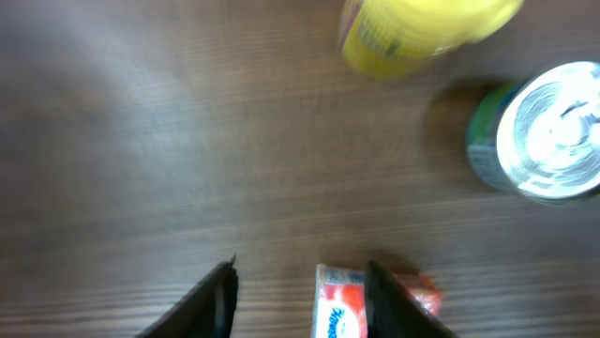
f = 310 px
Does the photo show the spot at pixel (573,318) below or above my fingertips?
below
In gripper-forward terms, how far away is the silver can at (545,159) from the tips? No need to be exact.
8 centimeters
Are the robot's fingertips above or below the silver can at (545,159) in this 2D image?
below
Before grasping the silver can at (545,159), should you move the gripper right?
yep
